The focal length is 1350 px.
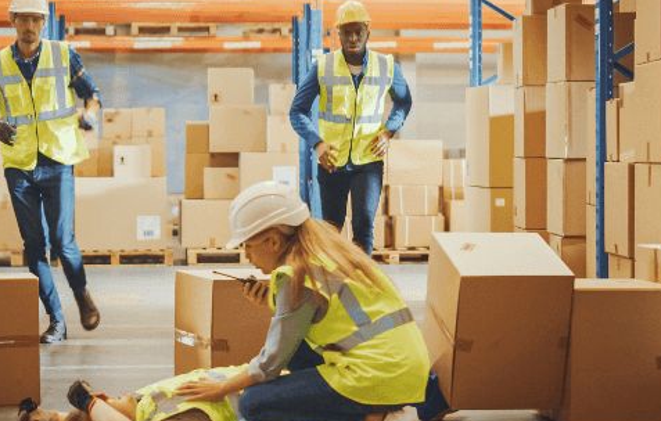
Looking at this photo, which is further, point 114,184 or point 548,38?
point 114,184

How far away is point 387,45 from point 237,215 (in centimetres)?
1290

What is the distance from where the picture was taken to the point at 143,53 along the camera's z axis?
59.4ft

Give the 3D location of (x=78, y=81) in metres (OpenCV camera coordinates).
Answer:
(-1.46, -0.75, 7.78)

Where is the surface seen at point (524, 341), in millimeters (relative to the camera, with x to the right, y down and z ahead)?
(782, 528, 5466)

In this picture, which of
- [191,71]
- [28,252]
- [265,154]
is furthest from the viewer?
[191,71]

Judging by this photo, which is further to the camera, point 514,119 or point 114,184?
point 114,184

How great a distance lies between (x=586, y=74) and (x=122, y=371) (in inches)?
137

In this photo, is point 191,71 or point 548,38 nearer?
point 548,38

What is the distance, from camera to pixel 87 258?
13551 millimetres

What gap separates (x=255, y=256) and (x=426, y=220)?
9.21m

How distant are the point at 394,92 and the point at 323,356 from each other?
3422 millimetres

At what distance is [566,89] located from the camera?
27.6 ft

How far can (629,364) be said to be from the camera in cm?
552

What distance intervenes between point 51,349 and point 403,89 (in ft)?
8.27

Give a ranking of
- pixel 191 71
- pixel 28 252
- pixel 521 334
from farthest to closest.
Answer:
1. pixel 191 71
2. pixel 28 252
3. pixel 521 334

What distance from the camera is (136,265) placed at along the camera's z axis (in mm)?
13518

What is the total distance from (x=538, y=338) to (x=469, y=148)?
5432 mm

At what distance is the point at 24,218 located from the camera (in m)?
7.61

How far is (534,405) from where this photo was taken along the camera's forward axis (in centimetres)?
555

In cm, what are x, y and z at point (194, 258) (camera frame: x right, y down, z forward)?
(-136, 48, 1357)

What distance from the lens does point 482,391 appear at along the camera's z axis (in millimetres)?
5524

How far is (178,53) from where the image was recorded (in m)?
18.2
